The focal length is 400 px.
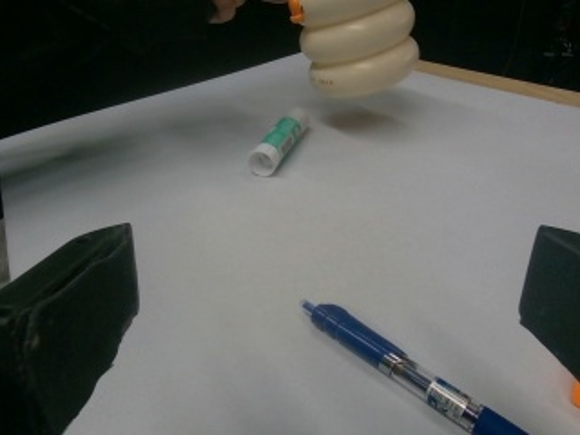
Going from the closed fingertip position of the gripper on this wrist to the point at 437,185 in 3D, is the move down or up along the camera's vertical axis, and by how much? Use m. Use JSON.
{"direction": "up", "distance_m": 0.031}

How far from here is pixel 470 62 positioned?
156.8 centimetres

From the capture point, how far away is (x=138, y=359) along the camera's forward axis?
20.2 cm

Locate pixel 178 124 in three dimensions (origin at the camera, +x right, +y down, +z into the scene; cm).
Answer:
(-13.1, -11.0, 46.4)

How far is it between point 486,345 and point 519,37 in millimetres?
1588

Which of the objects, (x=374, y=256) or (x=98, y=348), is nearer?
(x=98, y=348)

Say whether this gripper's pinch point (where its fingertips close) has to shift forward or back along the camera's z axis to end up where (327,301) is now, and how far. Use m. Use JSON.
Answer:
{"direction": "forward", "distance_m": 0.109}

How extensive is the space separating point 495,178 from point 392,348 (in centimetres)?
18.7

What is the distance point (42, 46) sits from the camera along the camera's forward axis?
30.7cm

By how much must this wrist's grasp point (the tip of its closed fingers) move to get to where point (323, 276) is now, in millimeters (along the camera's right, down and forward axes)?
(12, 29, 125)

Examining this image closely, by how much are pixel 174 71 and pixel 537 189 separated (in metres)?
1.048

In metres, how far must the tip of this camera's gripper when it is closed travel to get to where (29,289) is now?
0.071

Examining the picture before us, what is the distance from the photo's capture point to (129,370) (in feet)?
0.648

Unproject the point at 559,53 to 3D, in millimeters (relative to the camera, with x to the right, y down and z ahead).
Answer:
(1080, -658, 1573)

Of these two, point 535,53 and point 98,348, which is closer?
point 98,348

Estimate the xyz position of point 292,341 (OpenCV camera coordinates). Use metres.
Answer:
(0.001, 0.064, 0.202)

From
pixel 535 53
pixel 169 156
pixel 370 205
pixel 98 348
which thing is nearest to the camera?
pixel 98 348

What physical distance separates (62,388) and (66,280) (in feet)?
0.057

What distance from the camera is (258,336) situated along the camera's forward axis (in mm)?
207

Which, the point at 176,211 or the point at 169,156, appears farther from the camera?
the point at 169,156

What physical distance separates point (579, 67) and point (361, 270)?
2032 millimetres

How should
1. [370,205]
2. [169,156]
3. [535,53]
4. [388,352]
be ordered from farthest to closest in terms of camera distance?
[535,53] > [169,156] > [370,205] > [388,352]

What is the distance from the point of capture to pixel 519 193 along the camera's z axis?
285 mm

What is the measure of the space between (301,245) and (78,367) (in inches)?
7.93

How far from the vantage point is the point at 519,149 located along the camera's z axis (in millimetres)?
335

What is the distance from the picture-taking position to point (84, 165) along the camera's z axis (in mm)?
398

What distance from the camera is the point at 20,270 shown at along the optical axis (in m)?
0.269
